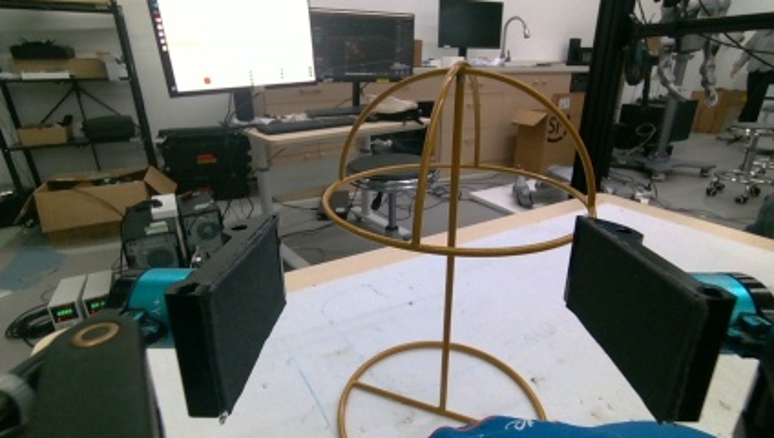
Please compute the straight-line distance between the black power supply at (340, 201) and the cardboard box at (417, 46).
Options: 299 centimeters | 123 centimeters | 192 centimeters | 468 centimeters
123 centimeters

